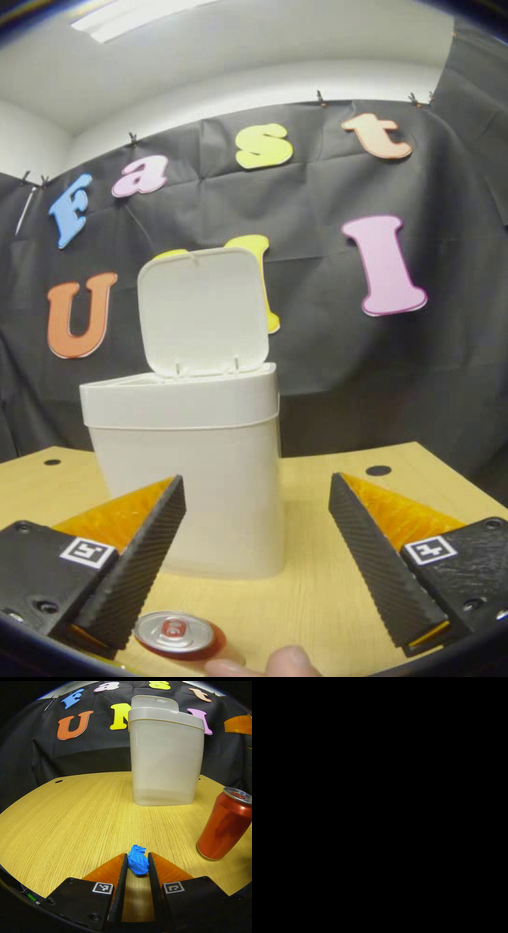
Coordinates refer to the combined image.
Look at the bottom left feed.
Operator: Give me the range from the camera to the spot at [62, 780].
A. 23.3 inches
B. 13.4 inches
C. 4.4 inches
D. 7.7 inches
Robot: A.
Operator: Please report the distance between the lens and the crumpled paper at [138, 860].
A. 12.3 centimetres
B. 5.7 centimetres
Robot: A.
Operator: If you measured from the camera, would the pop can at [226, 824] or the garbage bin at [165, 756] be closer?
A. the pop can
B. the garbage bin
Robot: A.
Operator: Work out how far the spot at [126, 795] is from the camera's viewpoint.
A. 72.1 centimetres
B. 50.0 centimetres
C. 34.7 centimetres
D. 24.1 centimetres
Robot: C.
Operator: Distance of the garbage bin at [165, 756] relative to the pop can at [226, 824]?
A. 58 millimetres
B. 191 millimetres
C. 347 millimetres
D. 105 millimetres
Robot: B.
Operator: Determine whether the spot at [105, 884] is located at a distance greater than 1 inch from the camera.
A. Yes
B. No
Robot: A.
